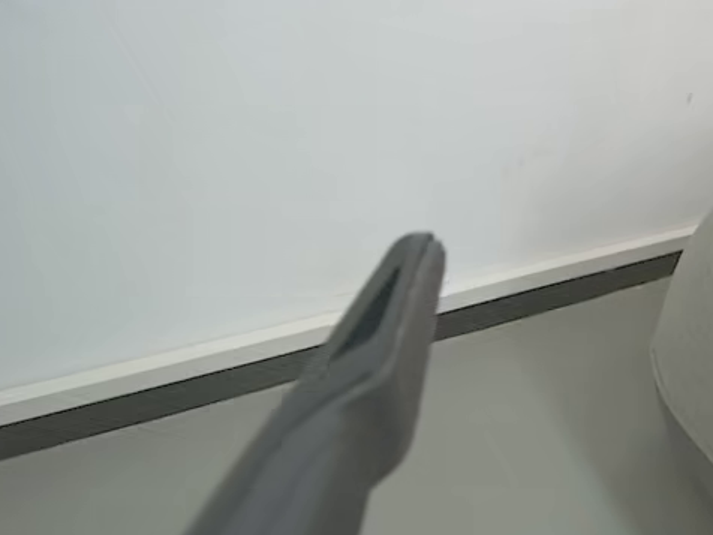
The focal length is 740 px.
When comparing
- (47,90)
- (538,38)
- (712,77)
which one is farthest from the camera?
(712,77)

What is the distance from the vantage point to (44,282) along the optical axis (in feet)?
1.886

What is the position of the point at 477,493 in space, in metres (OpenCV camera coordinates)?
(0.096, 0.180, 0.617)

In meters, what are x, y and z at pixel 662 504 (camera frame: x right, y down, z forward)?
(0.247, 0.199, 0.598)

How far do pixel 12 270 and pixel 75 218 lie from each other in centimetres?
5.3

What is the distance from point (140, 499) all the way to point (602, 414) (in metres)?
0.375

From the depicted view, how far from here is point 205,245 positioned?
60.0 cm

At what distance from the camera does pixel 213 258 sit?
60.9 centimetres

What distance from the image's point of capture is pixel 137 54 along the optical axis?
0.486m

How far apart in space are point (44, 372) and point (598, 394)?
448 millimetres

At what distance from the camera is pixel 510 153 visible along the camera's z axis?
64.0cm

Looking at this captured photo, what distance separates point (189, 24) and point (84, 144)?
0.334ft

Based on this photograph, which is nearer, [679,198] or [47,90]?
[47,90]

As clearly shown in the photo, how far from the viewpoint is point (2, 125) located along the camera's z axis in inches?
19.38

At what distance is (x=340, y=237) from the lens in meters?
0.638

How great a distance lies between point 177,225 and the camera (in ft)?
1.896

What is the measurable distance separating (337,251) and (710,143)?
409mm

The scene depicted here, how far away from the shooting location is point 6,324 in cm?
58.8

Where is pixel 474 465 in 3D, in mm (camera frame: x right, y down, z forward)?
(97, 164, 638)

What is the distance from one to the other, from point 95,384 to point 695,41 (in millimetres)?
579

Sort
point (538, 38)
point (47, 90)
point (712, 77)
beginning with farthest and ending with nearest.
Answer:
point (712, 77) > point (538, 38) > point (47, 90)

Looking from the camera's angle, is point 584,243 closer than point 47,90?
No

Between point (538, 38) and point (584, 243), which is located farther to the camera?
point (584, 243)
